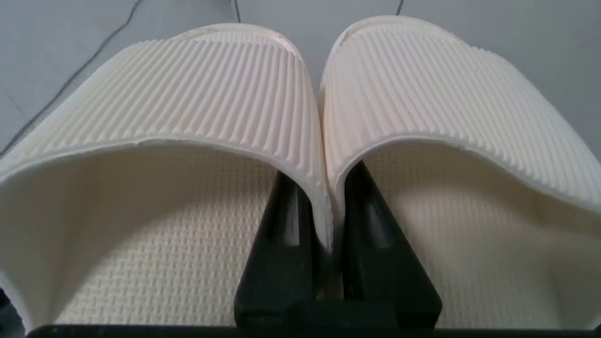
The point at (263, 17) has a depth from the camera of 0.514 m.
